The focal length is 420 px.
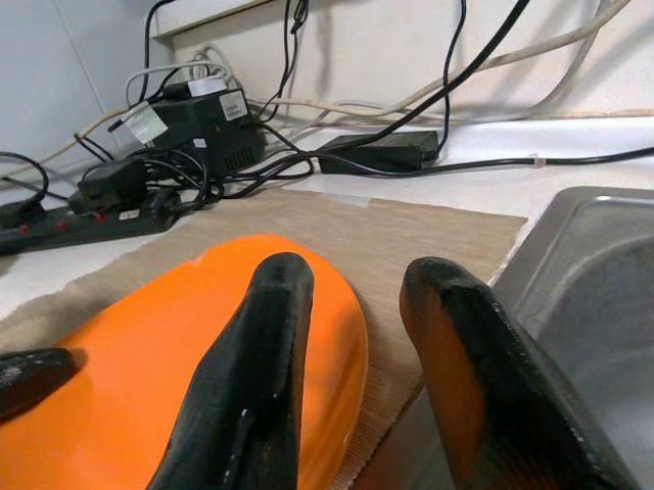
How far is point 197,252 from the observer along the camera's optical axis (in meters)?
0.378

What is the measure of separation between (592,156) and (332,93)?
0.992 feet

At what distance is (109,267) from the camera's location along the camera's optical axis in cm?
39.2

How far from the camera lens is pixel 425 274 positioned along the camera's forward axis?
0.304 feet

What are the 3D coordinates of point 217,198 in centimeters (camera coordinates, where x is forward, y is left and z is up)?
(48.2, 12.8, 4.8)

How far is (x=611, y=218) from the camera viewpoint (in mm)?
277

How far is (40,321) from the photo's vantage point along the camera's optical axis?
1.070 feet

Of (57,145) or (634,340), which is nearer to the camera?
(634,340)

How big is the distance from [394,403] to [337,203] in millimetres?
248

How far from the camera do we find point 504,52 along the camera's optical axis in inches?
14.49

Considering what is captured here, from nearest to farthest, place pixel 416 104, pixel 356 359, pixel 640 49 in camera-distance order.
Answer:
pixel 356 359 < pixel 640 49 < pixel 416 104

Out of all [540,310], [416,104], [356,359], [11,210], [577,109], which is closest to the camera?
[356,359]

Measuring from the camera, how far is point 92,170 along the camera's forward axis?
0.460 m

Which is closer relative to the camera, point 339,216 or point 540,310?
point 540,310

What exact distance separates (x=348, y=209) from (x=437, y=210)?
0.277 feet

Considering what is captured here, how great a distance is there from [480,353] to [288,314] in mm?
33

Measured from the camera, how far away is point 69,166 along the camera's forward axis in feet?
2.048

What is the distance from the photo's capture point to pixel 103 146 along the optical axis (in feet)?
2.112

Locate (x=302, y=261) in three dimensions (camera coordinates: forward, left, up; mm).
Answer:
(98, 5, -5)

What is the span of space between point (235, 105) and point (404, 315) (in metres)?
0.532

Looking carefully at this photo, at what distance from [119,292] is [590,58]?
44.1cm

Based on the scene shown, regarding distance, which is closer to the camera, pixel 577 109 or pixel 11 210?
pixel 577 109

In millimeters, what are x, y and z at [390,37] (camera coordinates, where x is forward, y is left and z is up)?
(433, -70, 216)
